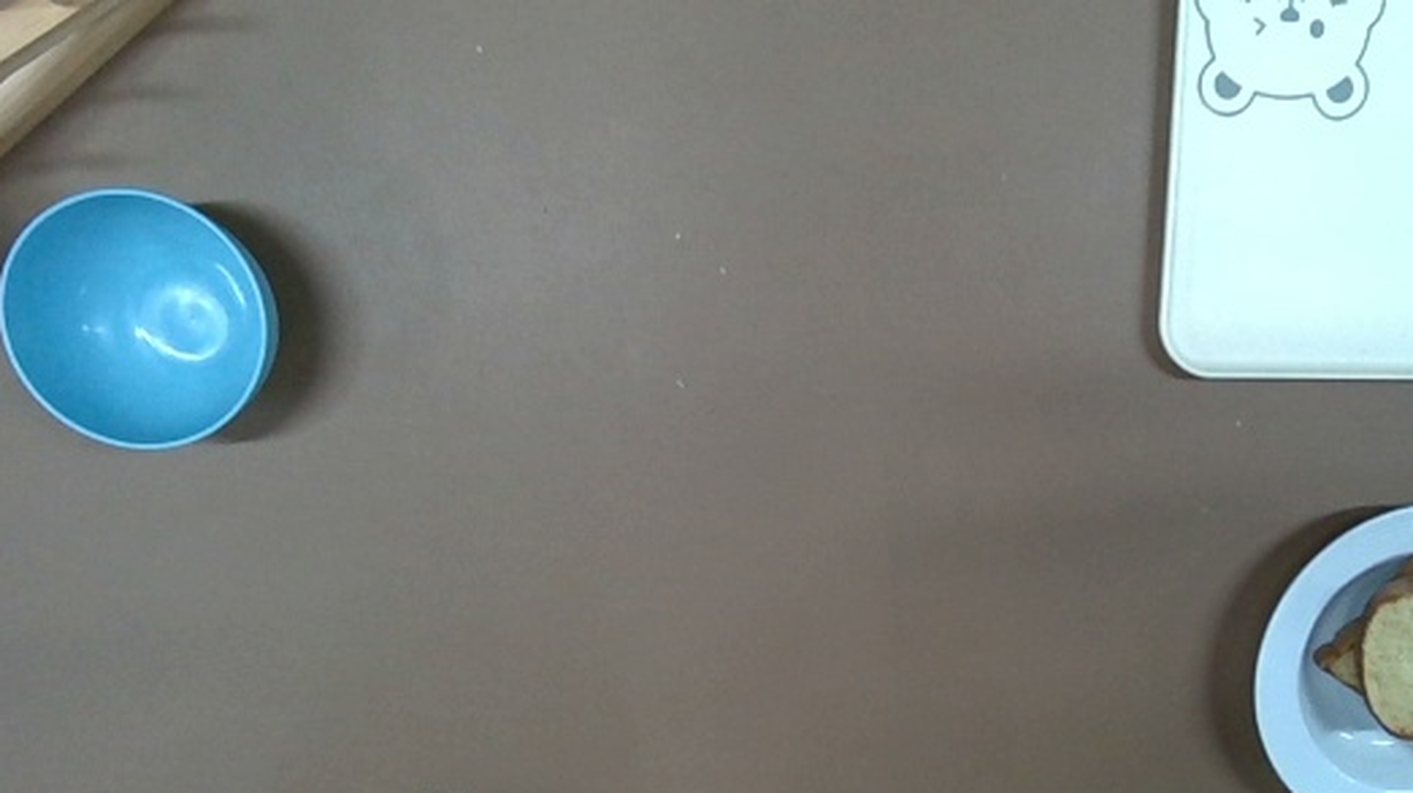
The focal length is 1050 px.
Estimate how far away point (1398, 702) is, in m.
0.63
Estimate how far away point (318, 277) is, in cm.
59.6
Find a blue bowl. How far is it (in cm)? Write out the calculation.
Position in the image: (136, 318)
Edge pixels: (46, 405), (220, 231)
Apparent size = sqrt((220 - 46)^2 + (405 - 231)^2) = 246 px
Real size: about 13.1 cm
Depth = focal length * real size / apparent size = 1050 * 13.1 / 246 = 55.9 cm
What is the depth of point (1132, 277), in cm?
63.2
